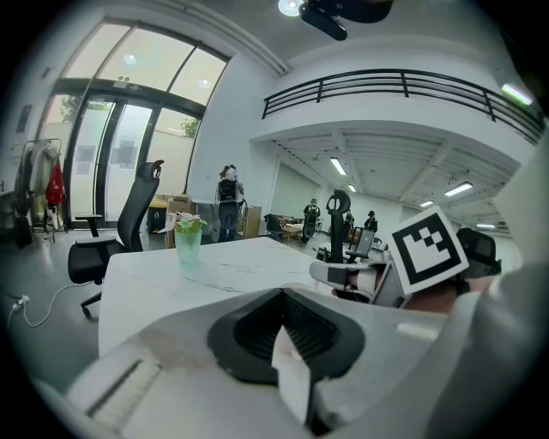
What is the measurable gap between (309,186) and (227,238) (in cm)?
403.3

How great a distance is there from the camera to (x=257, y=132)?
8.492 feet

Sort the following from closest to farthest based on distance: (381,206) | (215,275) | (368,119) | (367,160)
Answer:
(215,275)
(368,119)
(367,160)
(381,206)

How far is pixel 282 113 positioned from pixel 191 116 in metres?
1.881

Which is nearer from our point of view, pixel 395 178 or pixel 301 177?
pixel 395 178

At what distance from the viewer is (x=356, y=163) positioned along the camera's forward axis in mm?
3083

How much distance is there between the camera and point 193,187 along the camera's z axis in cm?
230.7

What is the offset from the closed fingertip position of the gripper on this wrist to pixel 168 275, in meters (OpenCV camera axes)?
(-0.285, 0.084, 0.149)

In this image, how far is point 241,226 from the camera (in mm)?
3062

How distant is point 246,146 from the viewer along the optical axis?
2.797 metres

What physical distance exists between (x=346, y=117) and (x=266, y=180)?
8.116 feet

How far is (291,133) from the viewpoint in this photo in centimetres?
222.3

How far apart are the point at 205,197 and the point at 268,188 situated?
1.724 meters

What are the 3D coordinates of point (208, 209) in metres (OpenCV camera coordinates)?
(-1.315, -0.232, 2.281)

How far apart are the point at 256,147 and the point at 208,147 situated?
1.217 m

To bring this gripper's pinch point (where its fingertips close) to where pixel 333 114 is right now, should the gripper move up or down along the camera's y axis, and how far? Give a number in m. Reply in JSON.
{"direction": "up", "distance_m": 1.683}

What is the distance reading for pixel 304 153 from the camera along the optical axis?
3.553 m

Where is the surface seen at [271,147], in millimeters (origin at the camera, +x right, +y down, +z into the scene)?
(-161, -2068, 3277)

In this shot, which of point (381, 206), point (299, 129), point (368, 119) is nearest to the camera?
point (368, 119)

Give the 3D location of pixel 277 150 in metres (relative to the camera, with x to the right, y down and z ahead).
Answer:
(0.005, -2.062, 3.453)

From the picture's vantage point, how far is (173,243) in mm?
1639

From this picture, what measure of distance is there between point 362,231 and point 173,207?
14.990 ft

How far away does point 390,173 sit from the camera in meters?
2.820

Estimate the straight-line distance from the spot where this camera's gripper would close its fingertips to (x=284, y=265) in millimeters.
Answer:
406

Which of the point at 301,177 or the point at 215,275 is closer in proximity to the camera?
the point at 215,275

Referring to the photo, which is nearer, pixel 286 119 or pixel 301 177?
pixel 286 119

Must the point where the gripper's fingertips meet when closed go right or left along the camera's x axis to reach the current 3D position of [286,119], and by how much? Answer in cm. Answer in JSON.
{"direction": "right", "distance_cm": 17.3}
